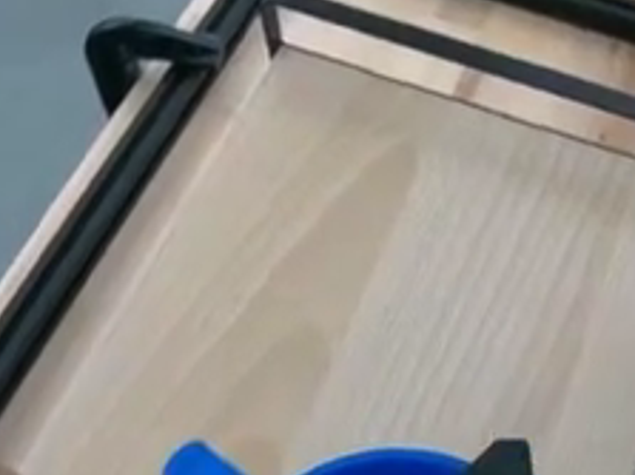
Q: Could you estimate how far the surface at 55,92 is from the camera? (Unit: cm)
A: 171.3 centimetres.
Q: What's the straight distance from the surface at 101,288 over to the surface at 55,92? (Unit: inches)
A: 49.6 inches.
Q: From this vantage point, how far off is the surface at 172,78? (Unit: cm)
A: 58.5 centimetres.
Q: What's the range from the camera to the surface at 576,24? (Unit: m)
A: 0.596 metres.
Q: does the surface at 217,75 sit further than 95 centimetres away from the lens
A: No.
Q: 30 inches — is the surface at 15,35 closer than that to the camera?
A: No.
